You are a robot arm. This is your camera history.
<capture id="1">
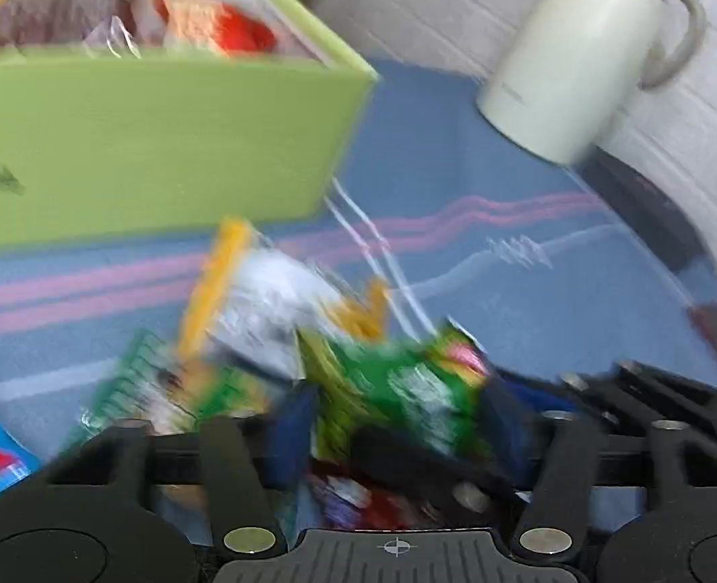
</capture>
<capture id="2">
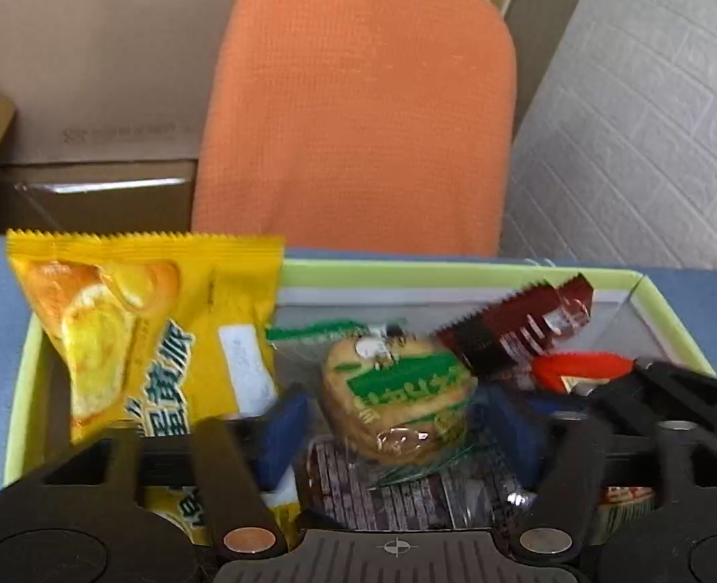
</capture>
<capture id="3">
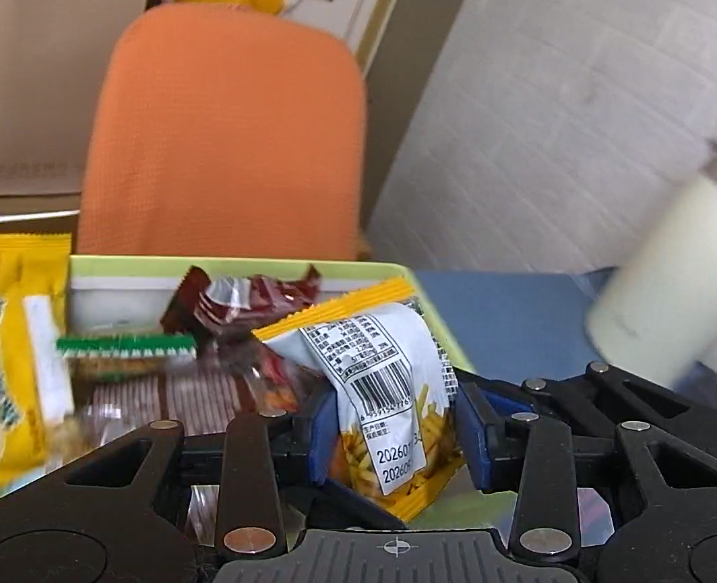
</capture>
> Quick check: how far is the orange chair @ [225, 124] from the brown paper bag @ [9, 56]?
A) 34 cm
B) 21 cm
A
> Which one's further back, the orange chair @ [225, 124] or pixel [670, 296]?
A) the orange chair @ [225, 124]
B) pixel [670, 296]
A
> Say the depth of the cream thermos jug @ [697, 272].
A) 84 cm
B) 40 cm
B
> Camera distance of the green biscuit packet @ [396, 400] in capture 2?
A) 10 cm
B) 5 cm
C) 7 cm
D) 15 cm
D
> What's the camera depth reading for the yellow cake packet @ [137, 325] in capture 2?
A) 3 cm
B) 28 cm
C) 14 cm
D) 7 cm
C
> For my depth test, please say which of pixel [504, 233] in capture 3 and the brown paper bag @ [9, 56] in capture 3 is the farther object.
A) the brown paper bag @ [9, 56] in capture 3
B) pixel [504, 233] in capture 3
B
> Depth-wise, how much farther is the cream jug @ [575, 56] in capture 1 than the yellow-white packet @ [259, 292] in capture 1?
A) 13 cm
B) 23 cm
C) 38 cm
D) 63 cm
B
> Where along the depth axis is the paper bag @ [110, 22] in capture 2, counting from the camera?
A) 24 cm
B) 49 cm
B
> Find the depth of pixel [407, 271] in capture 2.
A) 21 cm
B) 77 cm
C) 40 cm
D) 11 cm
A
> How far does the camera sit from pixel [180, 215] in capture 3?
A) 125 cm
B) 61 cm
B
